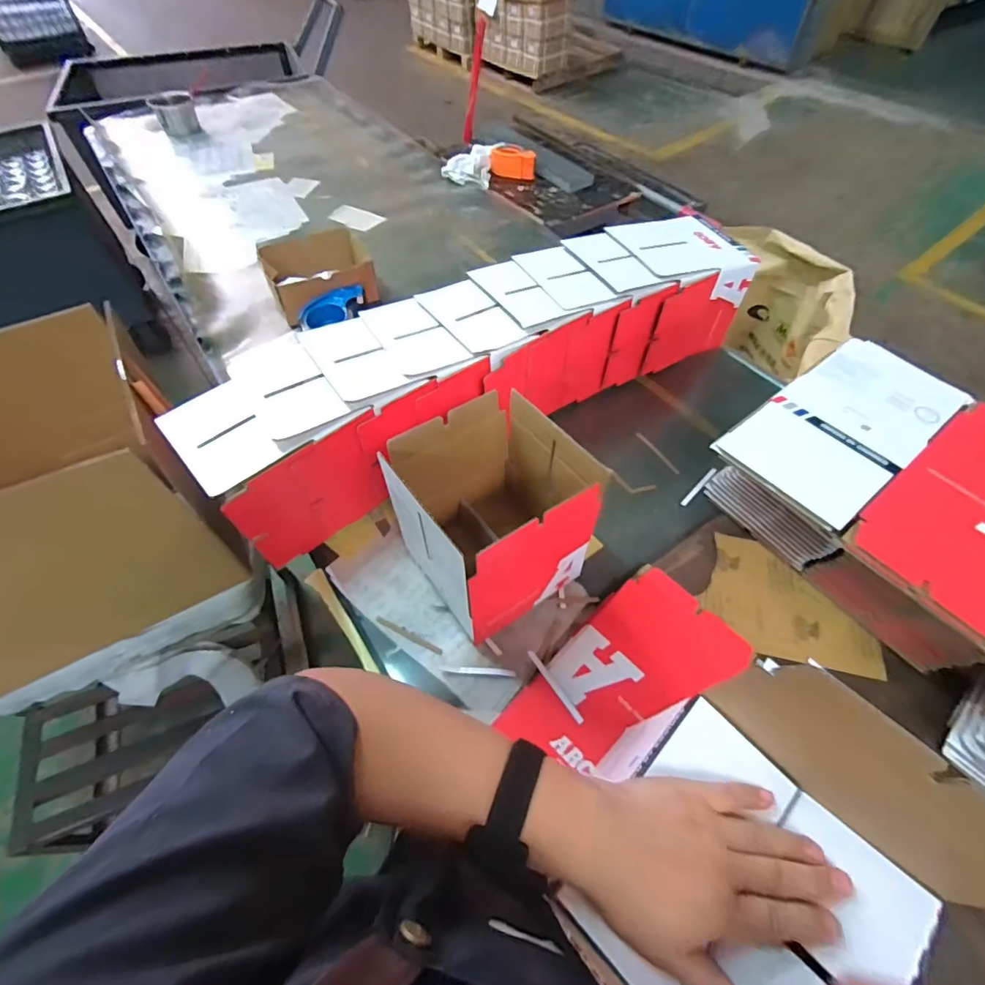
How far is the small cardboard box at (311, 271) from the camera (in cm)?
99.3
